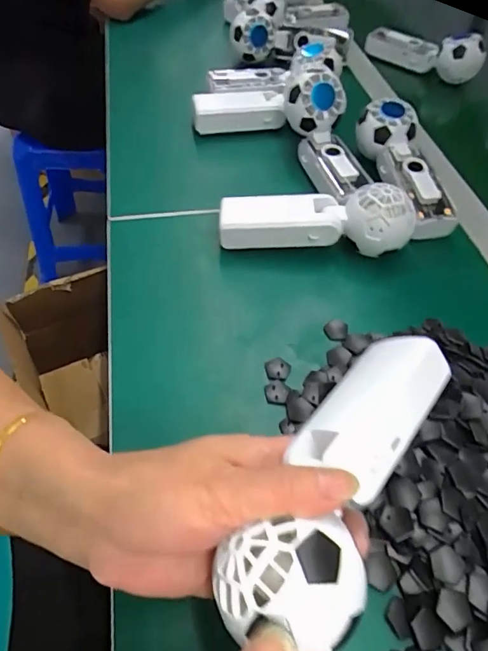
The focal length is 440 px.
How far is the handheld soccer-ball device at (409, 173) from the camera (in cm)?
44.8
